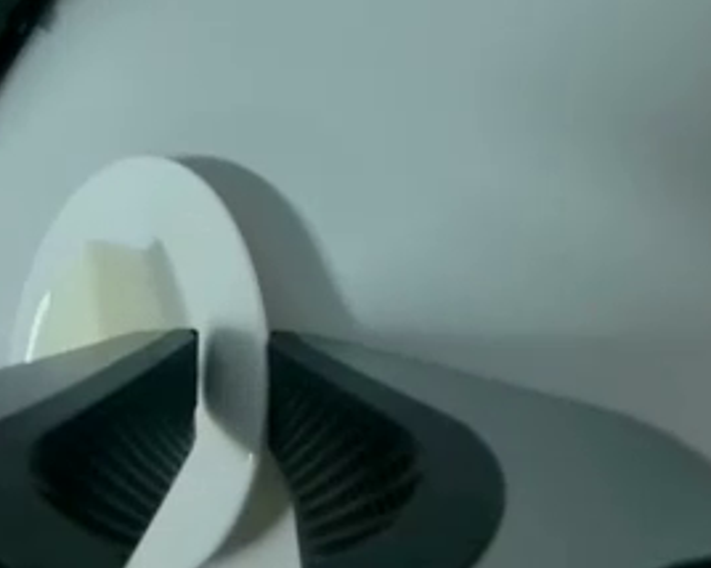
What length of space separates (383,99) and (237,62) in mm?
71

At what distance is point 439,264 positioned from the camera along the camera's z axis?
0.11m

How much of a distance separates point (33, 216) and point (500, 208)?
9.67 inches

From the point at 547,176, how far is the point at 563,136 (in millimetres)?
12

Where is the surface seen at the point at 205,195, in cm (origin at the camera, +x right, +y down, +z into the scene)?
(-4.9, -2.8, 12.5)

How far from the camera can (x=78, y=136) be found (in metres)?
0.18

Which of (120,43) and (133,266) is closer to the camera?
(133,266)

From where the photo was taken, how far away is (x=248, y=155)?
13.9 centimetres

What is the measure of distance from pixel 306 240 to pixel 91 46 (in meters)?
0.22

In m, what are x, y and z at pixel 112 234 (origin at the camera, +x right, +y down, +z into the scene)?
(-0.092, -0.014, 0.136)

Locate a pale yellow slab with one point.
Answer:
(83, 303)

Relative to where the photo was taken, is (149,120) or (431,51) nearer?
(431,51)

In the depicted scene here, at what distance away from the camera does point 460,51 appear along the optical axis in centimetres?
11.5

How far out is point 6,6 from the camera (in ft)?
0.66

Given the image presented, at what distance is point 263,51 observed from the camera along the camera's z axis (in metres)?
0.14

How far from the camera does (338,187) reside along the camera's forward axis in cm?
12.5

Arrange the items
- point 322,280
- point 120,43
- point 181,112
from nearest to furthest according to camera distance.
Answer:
1. point 322,280
2. point 181,112
3. point 120,43

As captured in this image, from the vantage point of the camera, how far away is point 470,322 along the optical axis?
10.9cm
